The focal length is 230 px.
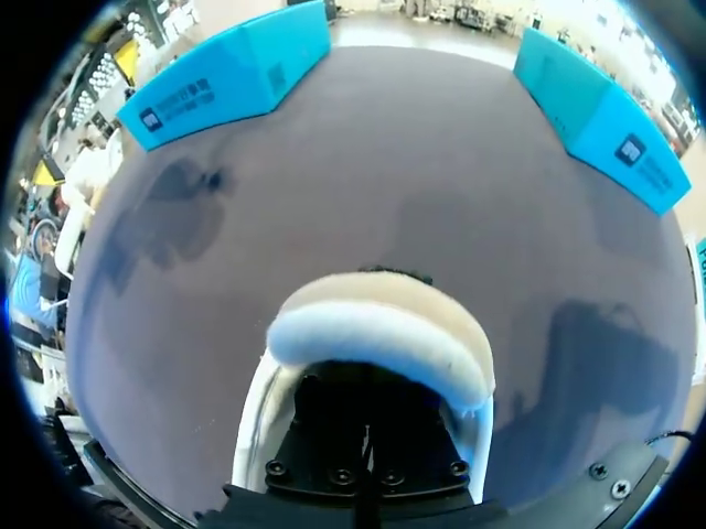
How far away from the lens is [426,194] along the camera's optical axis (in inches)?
7.01

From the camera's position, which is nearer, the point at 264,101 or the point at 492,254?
the point at 492,254

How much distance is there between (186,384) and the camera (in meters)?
0.14

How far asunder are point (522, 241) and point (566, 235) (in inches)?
2.49

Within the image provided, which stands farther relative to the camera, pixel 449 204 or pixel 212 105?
pixel 212 105

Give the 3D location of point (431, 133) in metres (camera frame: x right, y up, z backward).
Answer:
(0.065, 0.142, -0.204)

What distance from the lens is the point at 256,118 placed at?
0.24m

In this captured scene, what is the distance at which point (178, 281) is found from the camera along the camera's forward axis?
0.17m

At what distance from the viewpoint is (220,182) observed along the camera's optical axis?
0.659 feet

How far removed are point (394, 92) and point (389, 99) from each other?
2.5 cm

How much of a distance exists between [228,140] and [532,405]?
42.1 centimetres

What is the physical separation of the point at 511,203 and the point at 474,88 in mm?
235

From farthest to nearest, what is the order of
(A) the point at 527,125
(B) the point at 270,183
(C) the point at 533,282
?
(A) the point at 527,125 > (B) the point at 270,183 > (C) the point at 533,282

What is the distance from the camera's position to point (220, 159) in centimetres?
21.6

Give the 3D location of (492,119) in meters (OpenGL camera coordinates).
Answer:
(0.156, 0.191, -0.216)

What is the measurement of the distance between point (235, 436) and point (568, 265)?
0.31 m

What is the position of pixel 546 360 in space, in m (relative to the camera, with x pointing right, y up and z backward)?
(0.135, -0.068, -0.129)

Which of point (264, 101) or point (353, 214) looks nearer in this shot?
point (353, 214)

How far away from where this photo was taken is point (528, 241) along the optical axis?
0.16 meters

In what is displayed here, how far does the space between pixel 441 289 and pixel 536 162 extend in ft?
0.65

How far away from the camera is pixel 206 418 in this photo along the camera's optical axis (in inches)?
4.95

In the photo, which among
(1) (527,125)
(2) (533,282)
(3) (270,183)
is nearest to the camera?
(2) (533,282)

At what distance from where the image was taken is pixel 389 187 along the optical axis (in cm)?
18.2
